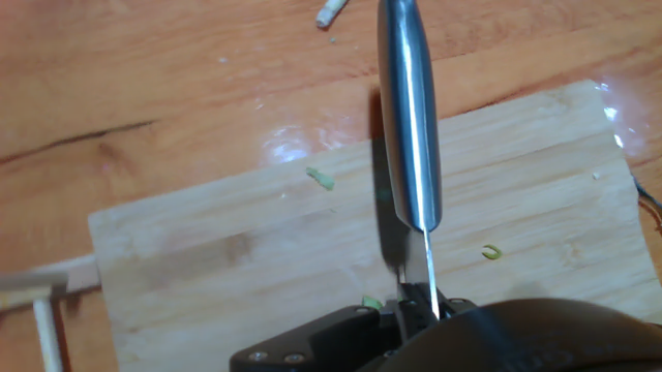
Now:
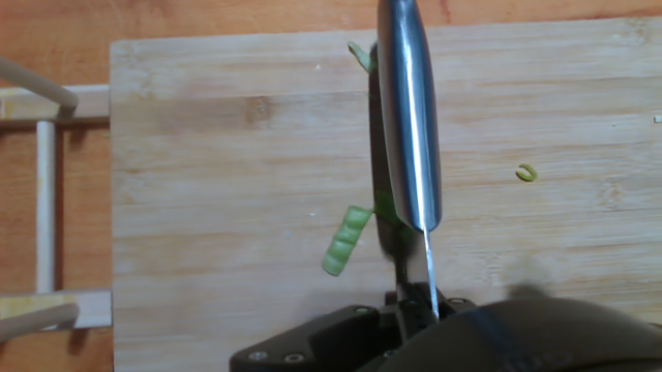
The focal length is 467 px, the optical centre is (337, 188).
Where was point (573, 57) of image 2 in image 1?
[508, 136]
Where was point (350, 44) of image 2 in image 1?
[308, 170]
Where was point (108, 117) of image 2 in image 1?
[99, 285]
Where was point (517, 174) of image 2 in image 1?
[484, 254]
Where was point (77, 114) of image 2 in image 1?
[69, 289]
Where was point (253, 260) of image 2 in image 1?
out of view
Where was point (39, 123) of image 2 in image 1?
[35, 303]
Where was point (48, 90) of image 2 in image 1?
[40, 281]
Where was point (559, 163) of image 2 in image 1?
[519, 236]
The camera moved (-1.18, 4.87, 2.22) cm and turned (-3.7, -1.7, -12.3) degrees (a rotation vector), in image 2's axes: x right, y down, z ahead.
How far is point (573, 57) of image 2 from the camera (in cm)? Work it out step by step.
Same point in image 1: (508, 136)
Lens distortion: small
Corrected for the turn = (508, 136) rotated by (3.7, 1.7, 12.3) degrees = (536, 145)
Parallax in y = 145 - 57 = 88 px
Pixels from centre = 145 - 188 = -43 px
Depth = (focal length · move down - pixels from centre · move ahead) / parallax = (467 · 4.87 - (-43) · 2.22) / 88 = (2274.29 - (-95.46)) / 88 = 2369.75 / 88 = 26.9 cm
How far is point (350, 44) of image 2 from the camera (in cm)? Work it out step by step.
Same point in image 1: (308, 170)
Lens distortion: small
Corrected for the turn = (308, 170) rotated by (3.7, 1.7, 12.3) degrees = (329, 136)
Parallax in y = 136 - 44 = 92 px
Pixels from centre = 136 - 188 = -52 px
Depth = (focal length · move down - pixels from centre · move ahead) / parallax = (467 · 4.87 - (-52) · 2.22) / 92 = (2274.29 - (-115.44)) / 92 = 2389.73 / 92 = 26.0 cm
